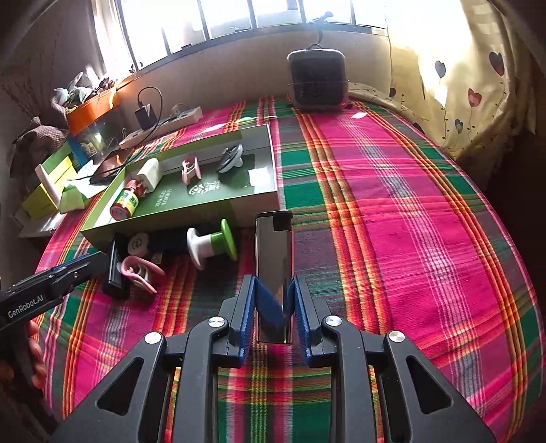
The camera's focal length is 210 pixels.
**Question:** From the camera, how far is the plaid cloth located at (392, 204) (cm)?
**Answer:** 17.7

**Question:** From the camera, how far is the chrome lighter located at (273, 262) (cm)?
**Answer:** 11.5

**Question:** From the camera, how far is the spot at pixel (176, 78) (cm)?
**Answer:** 48.0

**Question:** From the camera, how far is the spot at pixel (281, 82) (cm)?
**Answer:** 49.3

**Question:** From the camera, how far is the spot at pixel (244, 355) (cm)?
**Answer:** 7.0

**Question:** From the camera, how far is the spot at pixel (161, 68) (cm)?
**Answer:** 45.1

